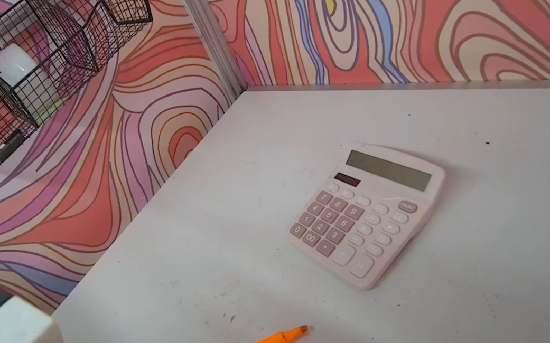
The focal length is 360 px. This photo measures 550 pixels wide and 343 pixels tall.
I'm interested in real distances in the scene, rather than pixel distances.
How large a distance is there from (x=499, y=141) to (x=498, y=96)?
79 mm

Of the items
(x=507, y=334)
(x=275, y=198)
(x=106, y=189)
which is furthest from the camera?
(x=106, y=189)

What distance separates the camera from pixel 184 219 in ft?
1.900

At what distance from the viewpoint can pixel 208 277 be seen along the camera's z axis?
0.478 m

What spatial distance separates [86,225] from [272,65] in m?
0.492

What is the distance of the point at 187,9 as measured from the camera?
72.9 cm

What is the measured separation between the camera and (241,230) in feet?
1.708

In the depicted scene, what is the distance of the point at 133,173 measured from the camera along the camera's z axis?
688 millimetres

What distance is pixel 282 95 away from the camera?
73.7 centimetres

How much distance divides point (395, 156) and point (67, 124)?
1.689 ft

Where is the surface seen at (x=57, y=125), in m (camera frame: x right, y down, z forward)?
(-0.383, -0.077, 0.554)

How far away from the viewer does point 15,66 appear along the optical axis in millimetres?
372

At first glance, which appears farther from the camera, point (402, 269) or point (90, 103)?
point (90, 103)

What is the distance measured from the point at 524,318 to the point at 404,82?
15.20 inches

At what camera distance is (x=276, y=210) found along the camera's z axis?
0.523 meters

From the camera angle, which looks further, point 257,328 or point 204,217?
point 204,217

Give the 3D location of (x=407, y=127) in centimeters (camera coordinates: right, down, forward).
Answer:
(16.7, -5.7, 55.3)

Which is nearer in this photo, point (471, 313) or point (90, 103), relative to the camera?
point (471, 313)

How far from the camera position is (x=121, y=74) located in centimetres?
63.5

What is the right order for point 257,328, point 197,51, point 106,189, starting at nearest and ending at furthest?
point 257,328, point 106,189, point 197,51

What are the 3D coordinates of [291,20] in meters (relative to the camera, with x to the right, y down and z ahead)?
(0.023, -0.258, 0.679)

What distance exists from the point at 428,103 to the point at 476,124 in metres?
0.073

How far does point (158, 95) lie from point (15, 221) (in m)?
0.360
